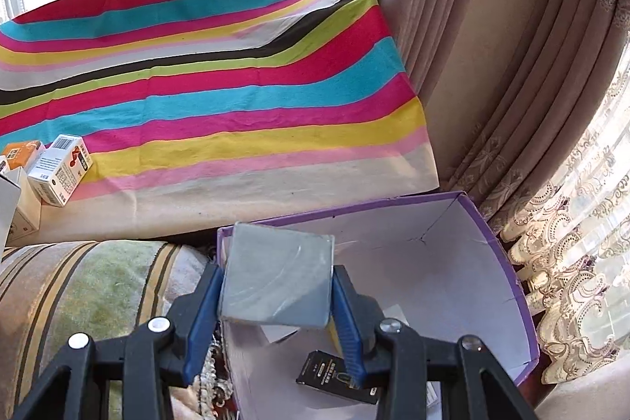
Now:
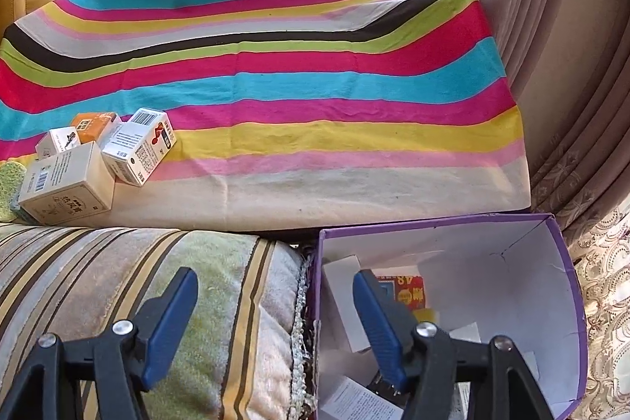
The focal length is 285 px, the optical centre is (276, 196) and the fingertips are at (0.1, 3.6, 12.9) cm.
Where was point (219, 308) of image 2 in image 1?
[124, 300]
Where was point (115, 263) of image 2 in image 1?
[39, 270]
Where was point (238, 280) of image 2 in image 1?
[143, 277]
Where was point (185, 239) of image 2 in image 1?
[98, 247]
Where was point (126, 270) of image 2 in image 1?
[48, 274]
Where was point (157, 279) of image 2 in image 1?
[73, 279]
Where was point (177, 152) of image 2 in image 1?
[94, 173]
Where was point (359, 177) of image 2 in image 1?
[255, 179]
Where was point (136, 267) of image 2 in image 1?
[56, 272]
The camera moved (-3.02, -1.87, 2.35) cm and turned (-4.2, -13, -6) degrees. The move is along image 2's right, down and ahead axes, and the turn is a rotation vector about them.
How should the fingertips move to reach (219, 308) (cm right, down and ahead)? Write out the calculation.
Same point in image 1: (124, 300)
Lens distortion: too large to triangulate
Depth: about 14.4 cm
Right of the camera: about -3.1 cm
Down from the camera: about 6.0 cm
From the fingertips = (right, down, depth) - fingertips = (-3.1, 6.0, 14.4) - (0.1, 3.6, 12.9) = (-3.2, 2.4, 1.5) cm
Between the fingers? no
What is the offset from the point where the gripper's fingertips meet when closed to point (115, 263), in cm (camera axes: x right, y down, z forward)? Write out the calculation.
Same point in image 1: (39, 270)
Lens distortion: too large to triangulate
Depth: about 15.2 cm
Right of the camera: about -9.9 cm
Down from the camera: about 4.1 cm
From the fingertips = (right, down, depth) - fingertips = (-9.9, 4.1, 15.2) - (0.1, 3.6, 12.9) = (-10.0, 0.5, 2.3) cm
Between the fingers? no
